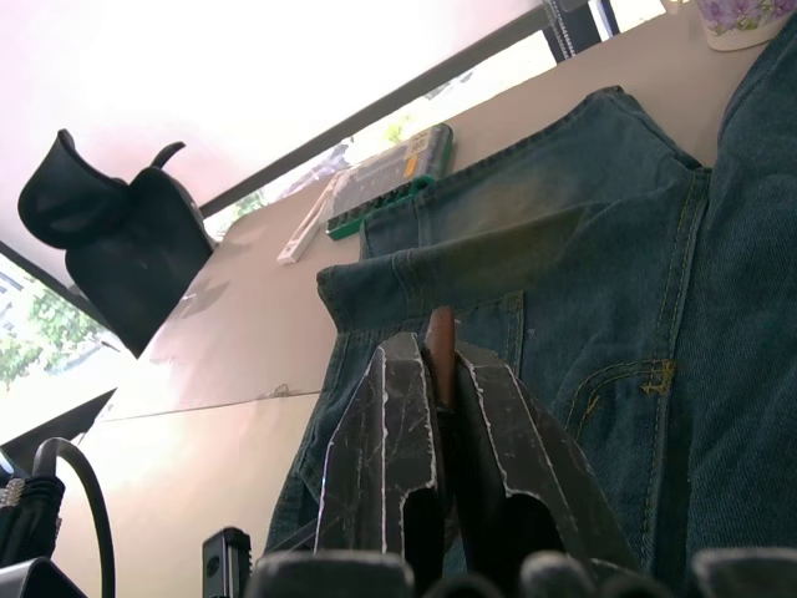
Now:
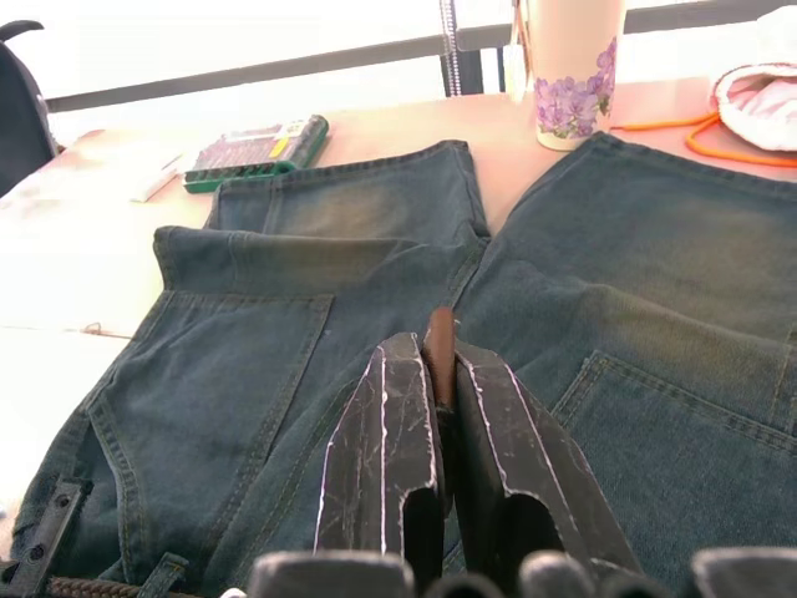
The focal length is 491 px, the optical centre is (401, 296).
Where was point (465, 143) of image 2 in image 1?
[617, 87]
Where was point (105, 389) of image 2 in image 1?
[309, 447]
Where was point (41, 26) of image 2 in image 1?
[184, 144]
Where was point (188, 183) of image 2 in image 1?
[332, 231]
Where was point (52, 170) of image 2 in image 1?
[214, 261]
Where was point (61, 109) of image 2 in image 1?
[210, 210]
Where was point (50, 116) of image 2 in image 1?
[205, 220]
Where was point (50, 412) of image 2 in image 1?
[263, 481]
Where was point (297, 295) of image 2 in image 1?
[480, 302]
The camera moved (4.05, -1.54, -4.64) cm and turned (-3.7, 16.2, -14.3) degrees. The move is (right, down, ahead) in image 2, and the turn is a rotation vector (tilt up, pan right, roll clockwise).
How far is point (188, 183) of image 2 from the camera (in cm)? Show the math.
In image 1: (332, 231)
Lens distortion: small
Corrected for the turn = (332, 231) rotated by (3.7, -16.2, 14.3) degrees = (205, 157)
Disparity in y = 157 − 183 = -26 px
Pixels from centre = 157 − 296 = -139 px
Depth = (focal length × move down − pixels from centre × move ahead) ÷ disparity = (491 × (-1.54) − (-139) × (-4.64)) ÷ (-26) = (-756.14 − 644.96) ÷ (-26) = -1401.1 ÷ (-26) = 53.9 cm
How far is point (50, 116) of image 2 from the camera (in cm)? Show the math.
In image 1: (205, 220)
Lens distortion: too large to triangulate
Estimated depth ≈ 89.1 cm
